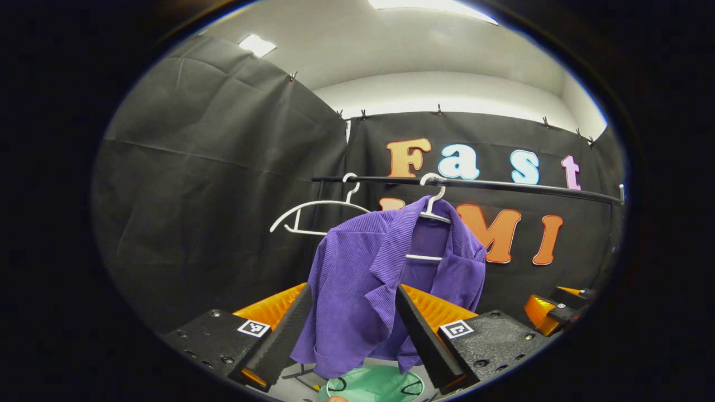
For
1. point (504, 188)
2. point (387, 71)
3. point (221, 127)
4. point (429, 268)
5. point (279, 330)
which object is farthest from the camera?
point (387, 71)

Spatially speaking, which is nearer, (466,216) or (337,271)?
(337,271)

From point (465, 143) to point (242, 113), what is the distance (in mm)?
1080

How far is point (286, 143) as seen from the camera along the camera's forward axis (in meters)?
0.726

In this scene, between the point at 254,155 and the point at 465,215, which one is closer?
the point at 254,155

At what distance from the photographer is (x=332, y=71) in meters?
1.723

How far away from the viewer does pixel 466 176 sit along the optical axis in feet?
2.541

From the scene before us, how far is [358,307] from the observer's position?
28.4 cm

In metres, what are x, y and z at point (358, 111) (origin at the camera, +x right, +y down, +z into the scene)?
(0.014, -0.781, 1.168)

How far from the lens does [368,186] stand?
1048 mm

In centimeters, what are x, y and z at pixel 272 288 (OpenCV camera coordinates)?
(-38.0, 43.4, 65.2)

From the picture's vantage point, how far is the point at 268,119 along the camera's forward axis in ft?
2.027

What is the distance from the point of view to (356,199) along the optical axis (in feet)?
3.456

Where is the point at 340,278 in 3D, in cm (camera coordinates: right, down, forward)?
(-2.9, 14.7, 28.5)

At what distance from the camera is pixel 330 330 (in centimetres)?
25.8

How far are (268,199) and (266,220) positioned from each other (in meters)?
0.101

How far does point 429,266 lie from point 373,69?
2.438 metres

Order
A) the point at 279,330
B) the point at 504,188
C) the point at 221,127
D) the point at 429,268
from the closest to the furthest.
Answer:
1. the point at 279,330
2. the point at 504,188
3. the point at 429,268
4. the point at 221,127

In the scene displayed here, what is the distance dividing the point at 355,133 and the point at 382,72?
148.1cm

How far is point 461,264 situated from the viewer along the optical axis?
0.301 m

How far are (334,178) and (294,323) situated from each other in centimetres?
45.3

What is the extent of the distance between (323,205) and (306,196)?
15.0 cm

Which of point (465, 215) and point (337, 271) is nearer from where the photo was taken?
point (337, 271)
